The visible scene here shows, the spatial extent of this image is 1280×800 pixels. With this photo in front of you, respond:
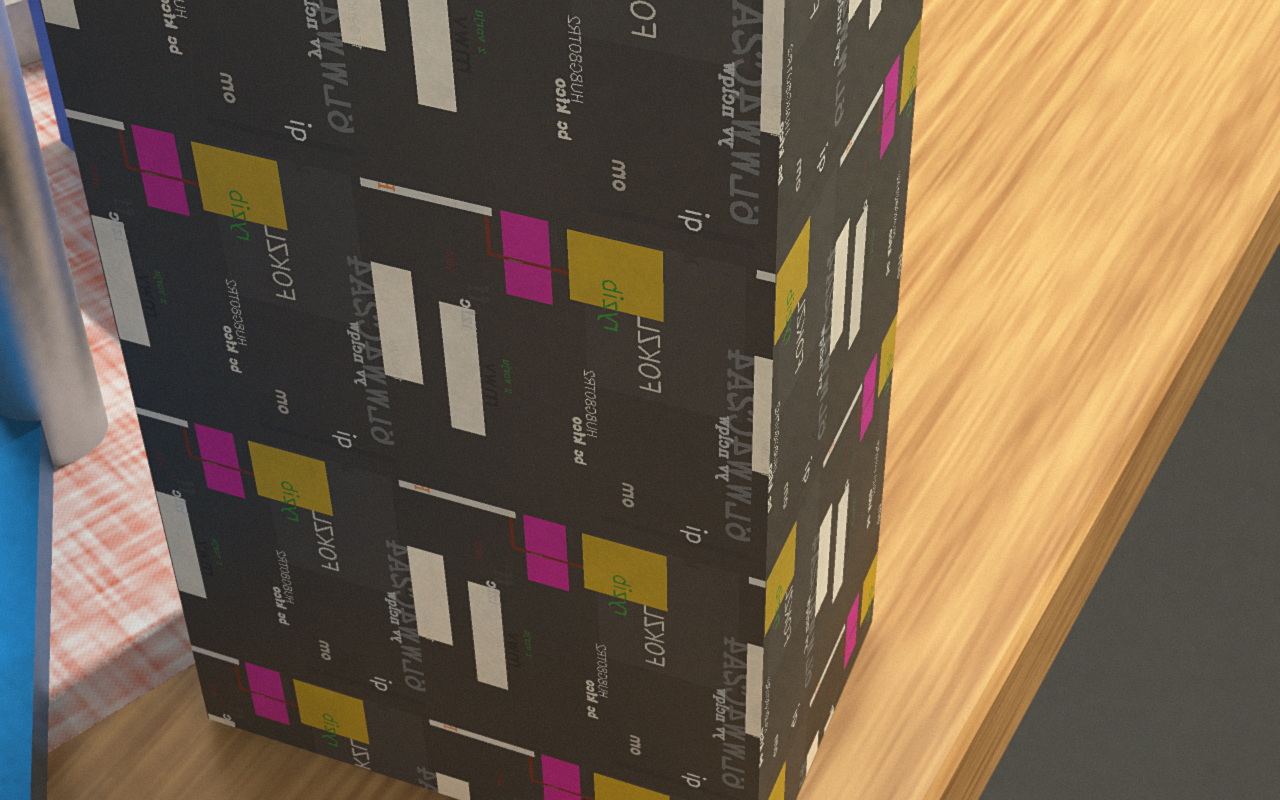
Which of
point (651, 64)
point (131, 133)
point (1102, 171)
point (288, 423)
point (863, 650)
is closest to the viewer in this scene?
point (651, 64)

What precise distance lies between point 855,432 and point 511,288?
72 millimetres

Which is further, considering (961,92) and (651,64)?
(961,92)

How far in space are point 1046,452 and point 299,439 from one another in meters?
0.163

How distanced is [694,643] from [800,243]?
6.8cm

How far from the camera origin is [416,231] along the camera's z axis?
26.8 centimetres

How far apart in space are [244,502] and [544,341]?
6.9 cm

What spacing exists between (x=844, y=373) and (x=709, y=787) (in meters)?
0.067

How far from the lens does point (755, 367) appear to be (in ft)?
0.857

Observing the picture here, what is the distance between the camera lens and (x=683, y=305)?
25.9cm

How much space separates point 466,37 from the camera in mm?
245

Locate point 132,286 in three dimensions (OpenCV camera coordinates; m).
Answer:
(-0.070, -0.016, 0.296)

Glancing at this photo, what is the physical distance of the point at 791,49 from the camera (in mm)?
233

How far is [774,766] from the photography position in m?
0.322

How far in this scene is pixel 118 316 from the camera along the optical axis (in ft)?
0.989

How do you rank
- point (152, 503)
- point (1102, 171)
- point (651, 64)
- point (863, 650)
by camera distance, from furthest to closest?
point (1102, 171), point (152, 503), point (863, 650), point (651, 64)

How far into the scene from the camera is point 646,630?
0.301 m

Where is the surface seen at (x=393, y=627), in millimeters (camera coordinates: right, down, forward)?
(-37, 34, 324)

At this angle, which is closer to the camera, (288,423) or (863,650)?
(288,423)

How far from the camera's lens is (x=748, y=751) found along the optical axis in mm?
310

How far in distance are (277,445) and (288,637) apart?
43 mm

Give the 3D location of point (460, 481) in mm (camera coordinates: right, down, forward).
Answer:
(-25, 11, 296)

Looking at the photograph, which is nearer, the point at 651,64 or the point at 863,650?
the point at 651,64
